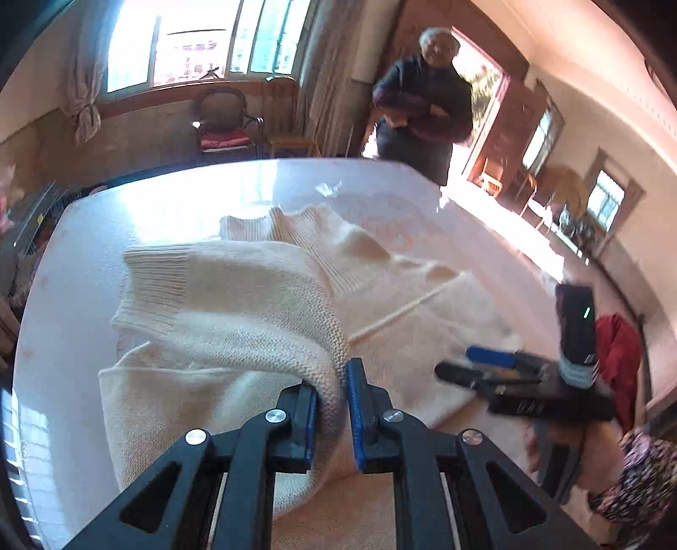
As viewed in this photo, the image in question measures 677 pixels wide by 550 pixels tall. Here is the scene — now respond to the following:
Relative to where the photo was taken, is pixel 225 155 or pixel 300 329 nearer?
pixel 300 329

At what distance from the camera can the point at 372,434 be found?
0.071m

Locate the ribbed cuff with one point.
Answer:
(152,279)

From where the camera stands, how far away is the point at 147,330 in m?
0.137

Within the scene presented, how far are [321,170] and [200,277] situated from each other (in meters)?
0.504

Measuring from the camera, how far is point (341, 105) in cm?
216.4

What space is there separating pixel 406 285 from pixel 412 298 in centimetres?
2.4

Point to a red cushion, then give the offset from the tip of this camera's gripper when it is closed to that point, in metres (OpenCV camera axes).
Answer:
(226,141), offset (-0.857, -1.255, 1.557)

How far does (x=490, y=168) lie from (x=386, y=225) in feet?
14.289

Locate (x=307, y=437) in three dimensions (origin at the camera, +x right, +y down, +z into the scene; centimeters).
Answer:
(-0.8, 4.4, 7.1)

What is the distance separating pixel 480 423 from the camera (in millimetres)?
228

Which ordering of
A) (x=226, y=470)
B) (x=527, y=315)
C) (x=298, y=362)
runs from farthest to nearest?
(x=527, y=315) > (x=298, y=362) > (x=226, y=470)

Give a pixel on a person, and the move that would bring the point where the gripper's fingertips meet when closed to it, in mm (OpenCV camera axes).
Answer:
(423, 106), offset (345, -758, 631)

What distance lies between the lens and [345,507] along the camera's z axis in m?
0.168

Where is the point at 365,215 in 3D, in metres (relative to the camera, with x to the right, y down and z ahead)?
(0.057, -0.143, 0.453)

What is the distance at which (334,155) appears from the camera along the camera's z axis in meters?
2.582

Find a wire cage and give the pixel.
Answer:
(38, 220)

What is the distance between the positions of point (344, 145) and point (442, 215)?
8.282 feet

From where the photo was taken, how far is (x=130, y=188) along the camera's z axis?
1.302ft

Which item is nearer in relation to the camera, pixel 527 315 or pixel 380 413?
pixel 380 413

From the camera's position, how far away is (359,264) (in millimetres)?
348
